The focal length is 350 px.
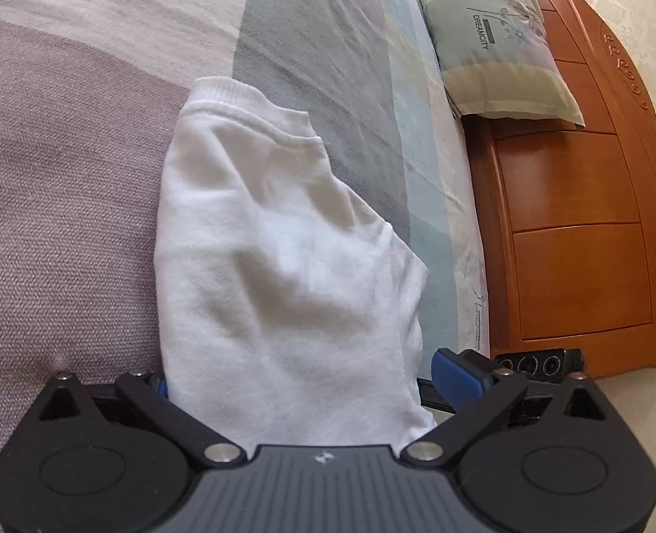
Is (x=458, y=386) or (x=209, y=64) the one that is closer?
(x=458, y=386)

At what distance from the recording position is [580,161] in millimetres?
682

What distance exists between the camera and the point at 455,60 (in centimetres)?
65.3

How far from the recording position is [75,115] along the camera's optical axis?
0.317 feet

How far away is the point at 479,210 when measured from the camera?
78.3 cm

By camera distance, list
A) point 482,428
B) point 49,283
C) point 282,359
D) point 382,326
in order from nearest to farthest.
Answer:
point 482,428, point 49,283, point 282,359, point 382,326

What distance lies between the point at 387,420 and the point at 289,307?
105 mm

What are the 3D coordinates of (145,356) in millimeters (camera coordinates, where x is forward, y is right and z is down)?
(115, -69, 34)

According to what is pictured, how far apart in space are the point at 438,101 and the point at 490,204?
305mm

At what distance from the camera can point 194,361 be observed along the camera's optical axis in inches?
3.91

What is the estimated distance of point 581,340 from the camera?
2.076 feet

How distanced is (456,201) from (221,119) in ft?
1.701

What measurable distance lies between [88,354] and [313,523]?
0.098 m

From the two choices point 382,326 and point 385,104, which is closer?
point 382,326

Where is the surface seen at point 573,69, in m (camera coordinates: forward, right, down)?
(0.704, 0.731, -0.588)

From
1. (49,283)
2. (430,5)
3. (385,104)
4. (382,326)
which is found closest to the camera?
(49,283)

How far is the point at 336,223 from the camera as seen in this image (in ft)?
0.652

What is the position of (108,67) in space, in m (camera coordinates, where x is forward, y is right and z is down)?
(0.108, -0.094, -0.086)

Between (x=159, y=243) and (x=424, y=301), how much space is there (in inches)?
12.23

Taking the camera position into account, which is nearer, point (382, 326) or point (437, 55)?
point (382, 326)

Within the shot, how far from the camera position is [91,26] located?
9.7 cm

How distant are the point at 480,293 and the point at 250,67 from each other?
2.010 feet

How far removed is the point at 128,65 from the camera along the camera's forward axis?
0.116m
